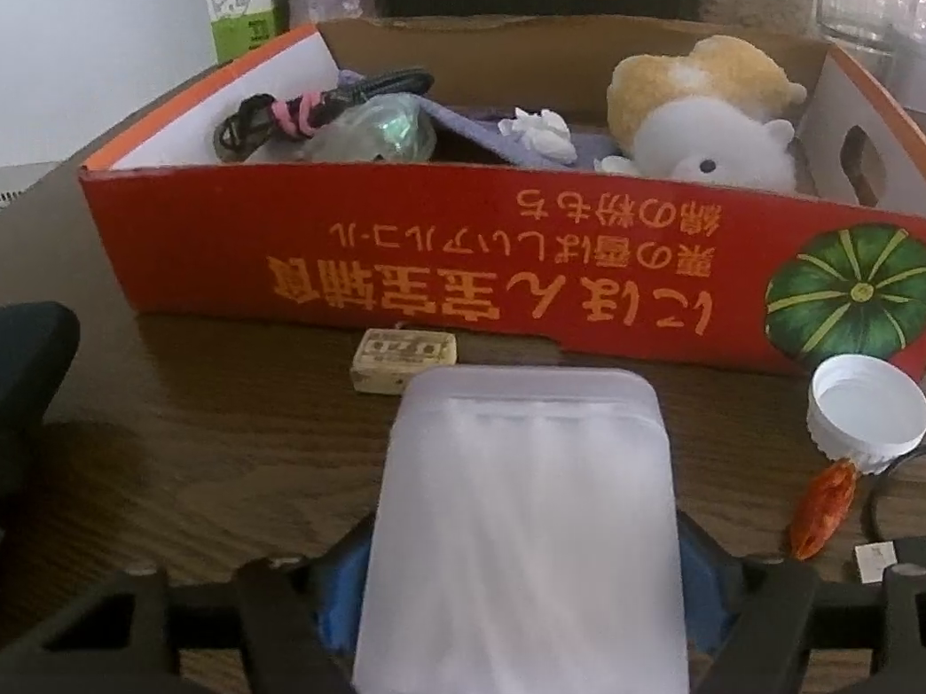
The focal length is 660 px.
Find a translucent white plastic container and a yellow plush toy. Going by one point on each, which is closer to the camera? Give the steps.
Translucent white plastic container: pixel (522, 573), depth ≈ 11.0 cm
Yellow plush toy: pixel (700, 117), depth ≈ 27.7 cm
Compare the depths: 11.0 < 27.7
Answer: translucent white plastic container
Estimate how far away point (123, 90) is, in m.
0.758
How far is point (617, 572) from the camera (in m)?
0.111
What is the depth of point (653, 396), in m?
0.140
